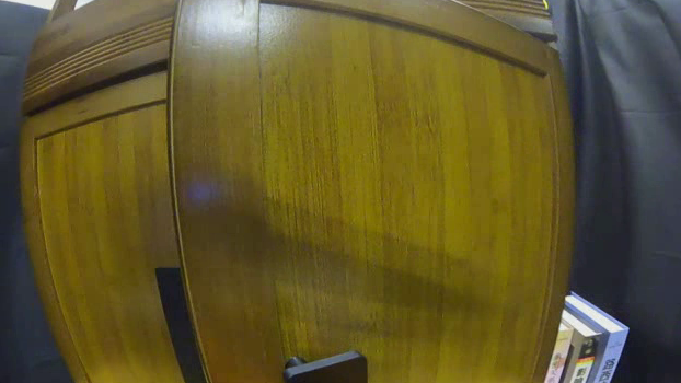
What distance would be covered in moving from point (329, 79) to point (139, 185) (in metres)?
0.21

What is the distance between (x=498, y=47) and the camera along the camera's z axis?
190 mm

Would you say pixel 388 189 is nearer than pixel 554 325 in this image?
Yes

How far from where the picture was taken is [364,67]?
0.513 ft

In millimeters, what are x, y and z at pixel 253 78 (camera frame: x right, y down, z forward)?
(-35, -54, 135)

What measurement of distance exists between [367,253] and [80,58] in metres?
0.38

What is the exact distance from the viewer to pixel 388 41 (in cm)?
15.9

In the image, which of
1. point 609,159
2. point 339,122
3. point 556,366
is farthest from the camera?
point 609,159

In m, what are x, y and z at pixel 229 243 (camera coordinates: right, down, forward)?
(-0.044, 0.022, 0.131)

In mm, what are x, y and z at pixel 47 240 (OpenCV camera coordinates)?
(-328, 43, 289)

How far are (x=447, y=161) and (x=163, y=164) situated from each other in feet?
0.73

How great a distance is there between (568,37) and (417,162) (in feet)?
3.46

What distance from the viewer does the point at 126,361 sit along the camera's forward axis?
0.28 meters

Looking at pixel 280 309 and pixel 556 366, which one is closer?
pixel 280 309

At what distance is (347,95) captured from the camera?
0.15 m

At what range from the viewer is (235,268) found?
13.2 cm

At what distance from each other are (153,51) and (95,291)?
0.27m

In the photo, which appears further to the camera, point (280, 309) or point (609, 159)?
point (609, 159)

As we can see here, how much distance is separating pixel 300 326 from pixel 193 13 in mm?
162

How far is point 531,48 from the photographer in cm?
20.7

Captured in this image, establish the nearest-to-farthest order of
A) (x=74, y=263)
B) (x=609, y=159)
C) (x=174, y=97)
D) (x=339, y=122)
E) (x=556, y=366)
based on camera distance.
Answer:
(x=174, y=97) < (x=339, y=122) < (x=74, y=263) < (x=556, y=366) < (x=609, y=159)

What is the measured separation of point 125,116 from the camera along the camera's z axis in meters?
0.27

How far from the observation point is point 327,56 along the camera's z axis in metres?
0.15
